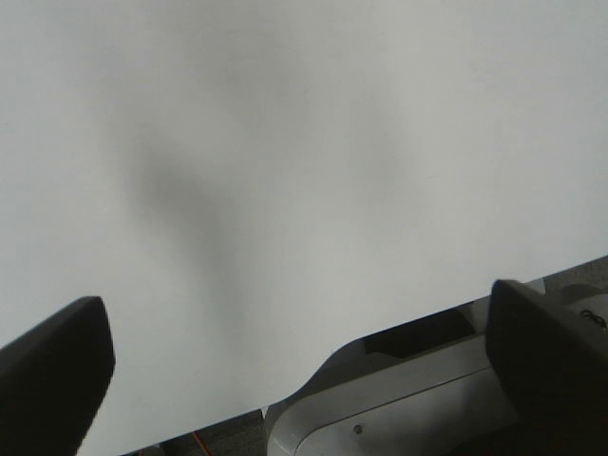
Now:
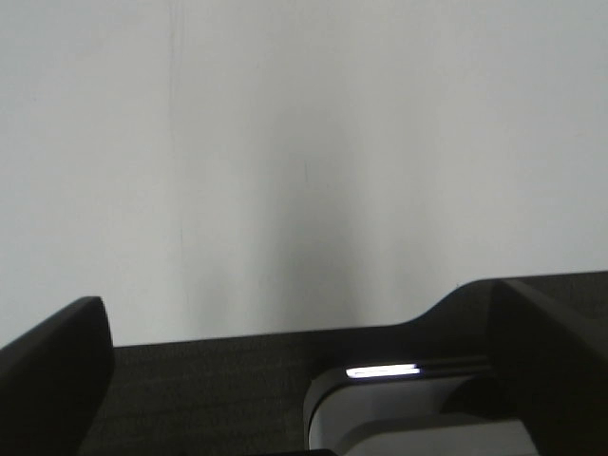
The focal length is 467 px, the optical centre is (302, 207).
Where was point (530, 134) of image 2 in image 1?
[363, 210]
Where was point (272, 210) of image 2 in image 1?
hidden
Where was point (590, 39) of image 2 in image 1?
[412, 91]
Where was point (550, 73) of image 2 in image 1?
[374, 140]
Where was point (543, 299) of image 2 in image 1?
on the gripper
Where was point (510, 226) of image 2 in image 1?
[358, 304]
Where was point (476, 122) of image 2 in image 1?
[305, 212]
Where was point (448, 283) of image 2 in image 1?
[308, 374]
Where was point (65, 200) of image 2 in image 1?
out of view
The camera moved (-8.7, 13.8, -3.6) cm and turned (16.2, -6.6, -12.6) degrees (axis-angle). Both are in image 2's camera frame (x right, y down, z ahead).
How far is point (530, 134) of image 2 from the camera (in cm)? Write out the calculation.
Match in image 1: (363, 210)
Lens distortion: small
Without the rotation = (363, 210) rotated by (-16.2, 6.6, 12.6) degrees = (406, 367)
Disparity in y = 367 − 134 = 233 px
Pixels from centre = 367 − 207 = 160 px
Depth = (focal length × move down − pixels from centre × move ahead) ÷ disparity = (467 × 13.8 − 160 × (-3.6)) ÷ 233 = (6444.6 − (-576)) ÷ 233 = 7020.6 ÷ 233 = 30.1 cm
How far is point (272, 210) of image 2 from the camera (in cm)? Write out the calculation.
Match in image 1: hidden, so can't triangulate
Depth ≈ 28.5 cm
